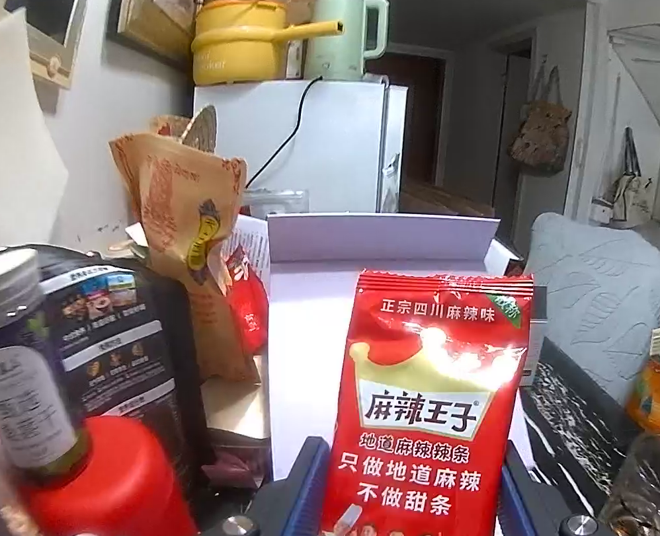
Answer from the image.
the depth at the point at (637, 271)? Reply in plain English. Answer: Relative to the camera, the point at (637, 271) sits at a depth of 595 mm.
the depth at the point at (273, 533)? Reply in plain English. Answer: Relative to the camera, the point at (273, 533) sits at a depth of 71 mm.
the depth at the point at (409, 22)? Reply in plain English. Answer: Relative to the camera, the point at (409, 22) sits at a depth of 2711 mm.
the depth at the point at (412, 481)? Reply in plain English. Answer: Relative to the camera, the point at (412, 481) sits at a depth of 94 mm.
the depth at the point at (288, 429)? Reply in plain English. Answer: Relative to the camera, the point at (288, 429) sits at a depth of 304 mm.
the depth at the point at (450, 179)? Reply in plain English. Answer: Relative to the camera, the point at (450, 179) sits at a depth of 3675 mm.
